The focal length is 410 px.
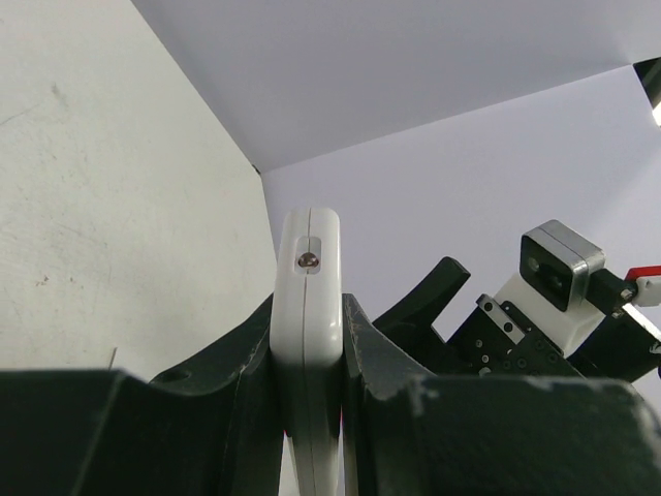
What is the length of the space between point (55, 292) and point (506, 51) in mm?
887

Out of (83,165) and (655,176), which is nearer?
(83,165)

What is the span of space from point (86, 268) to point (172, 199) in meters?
0.200

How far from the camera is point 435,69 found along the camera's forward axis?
82.7cm

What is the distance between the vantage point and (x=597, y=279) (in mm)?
220

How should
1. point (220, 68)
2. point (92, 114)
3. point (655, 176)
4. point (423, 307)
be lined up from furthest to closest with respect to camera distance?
1. point (655, 176)
2. point (220, 68)
3. point (92, 114)
4. point (423, 307)

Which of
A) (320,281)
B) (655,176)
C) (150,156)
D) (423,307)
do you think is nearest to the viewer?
(320,281)

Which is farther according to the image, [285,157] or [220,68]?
[285,157]

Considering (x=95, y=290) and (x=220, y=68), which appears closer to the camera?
(x=95, y=290)

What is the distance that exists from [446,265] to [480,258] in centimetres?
64.1

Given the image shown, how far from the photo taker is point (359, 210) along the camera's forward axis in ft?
3.178

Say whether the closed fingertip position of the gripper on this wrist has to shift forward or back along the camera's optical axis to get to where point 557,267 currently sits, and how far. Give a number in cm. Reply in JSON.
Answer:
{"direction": "forward", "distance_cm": 7.7}

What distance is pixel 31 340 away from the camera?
0.255m

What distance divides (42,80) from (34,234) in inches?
5.59

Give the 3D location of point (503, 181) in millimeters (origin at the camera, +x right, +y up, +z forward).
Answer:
(397, 161, 917)

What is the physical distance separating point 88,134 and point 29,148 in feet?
0.262

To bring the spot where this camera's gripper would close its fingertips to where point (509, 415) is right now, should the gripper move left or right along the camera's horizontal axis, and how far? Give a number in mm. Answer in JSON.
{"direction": "right", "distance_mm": 19}

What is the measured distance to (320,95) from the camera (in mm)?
837

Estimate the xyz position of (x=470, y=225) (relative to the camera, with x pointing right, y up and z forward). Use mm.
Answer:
(316, 60, 902)

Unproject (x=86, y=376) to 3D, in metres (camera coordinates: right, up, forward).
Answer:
(-0.020, -0.010, 0.034)

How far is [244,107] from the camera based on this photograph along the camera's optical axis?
82.8cm

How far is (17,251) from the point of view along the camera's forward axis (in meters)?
0.262

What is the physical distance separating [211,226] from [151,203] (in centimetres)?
15.8

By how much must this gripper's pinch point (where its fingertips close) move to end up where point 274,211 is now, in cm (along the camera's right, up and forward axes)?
(-13.0, 12.0, 86.4)

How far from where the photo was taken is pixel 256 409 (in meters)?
0.070

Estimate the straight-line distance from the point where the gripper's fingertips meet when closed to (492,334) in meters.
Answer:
0.175

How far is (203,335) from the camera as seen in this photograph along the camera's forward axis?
48.7 cm
